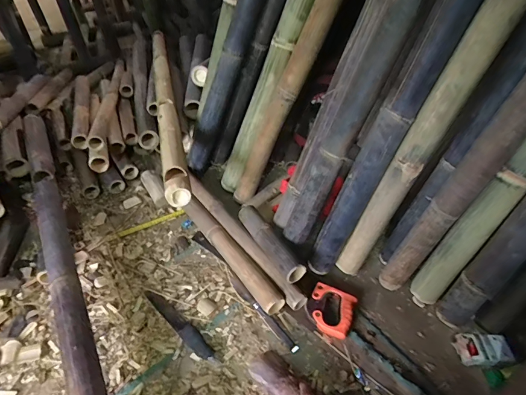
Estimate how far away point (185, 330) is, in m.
0.844
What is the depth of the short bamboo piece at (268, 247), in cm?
92.4
